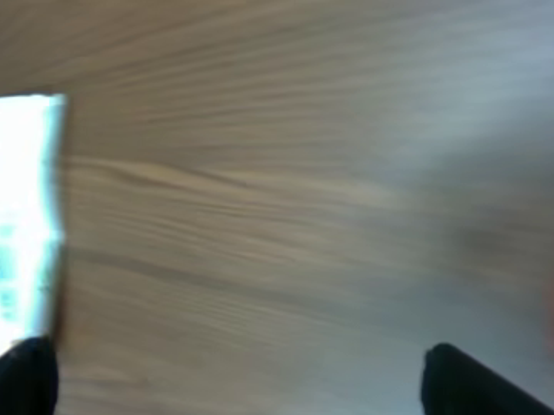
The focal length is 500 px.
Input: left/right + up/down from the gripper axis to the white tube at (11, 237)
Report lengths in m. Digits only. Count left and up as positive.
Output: 0.179, -0.126
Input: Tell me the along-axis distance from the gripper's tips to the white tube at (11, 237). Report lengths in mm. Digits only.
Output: 259
